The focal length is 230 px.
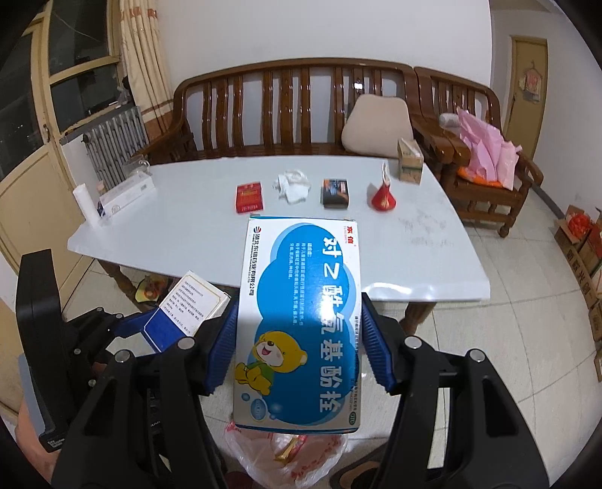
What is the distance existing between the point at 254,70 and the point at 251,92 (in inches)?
6.89

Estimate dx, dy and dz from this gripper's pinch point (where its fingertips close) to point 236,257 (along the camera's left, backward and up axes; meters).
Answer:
(0.111, -0.250, 0.010)

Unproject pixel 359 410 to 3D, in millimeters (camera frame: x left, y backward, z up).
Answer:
(-27, -83, -78)

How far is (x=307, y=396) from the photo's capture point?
8.6 cm

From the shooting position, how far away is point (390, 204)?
432 millimetres

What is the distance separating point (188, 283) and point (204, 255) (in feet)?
0.653

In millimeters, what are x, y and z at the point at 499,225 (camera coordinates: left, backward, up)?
(-1371, -1160, 114)

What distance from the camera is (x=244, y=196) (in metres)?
0.482

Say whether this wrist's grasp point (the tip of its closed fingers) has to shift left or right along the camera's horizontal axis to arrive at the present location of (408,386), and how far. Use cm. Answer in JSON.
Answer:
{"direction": "right", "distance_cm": 3.2}

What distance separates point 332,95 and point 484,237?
1.318 metres

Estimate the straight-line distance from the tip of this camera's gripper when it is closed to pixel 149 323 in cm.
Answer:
15.6

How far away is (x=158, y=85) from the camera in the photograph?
1.105m

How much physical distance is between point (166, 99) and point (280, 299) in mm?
1819

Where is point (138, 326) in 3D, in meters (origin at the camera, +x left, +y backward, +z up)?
(0.154, -0.169, -0.080)

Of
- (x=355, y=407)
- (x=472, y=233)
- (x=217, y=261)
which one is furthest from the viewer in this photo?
(x=472, y=233)

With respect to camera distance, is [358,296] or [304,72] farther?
[304,72]

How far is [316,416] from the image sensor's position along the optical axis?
82 mm

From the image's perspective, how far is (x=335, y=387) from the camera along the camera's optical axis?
0.088 meters

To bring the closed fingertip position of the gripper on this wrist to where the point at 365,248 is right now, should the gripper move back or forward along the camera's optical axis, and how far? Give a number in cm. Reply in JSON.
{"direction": "forward", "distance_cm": 24.4}

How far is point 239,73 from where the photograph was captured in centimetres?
121.9

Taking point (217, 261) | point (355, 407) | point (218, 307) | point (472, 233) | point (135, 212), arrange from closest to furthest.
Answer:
point (355, 407) < point (218, 307) < point (217, 261) < point (135, 212) < point (472, 233)

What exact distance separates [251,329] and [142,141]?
65.69 inches

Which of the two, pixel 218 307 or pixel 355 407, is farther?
pixel 218 307

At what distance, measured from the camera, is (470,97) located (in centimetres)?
104.3

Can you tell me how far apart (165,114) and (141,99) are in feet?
0.770

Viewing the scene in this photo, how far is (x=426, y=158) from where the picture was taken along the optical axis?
3.148 feet

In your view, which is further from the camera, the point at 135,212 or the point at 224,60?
the point at 224,60
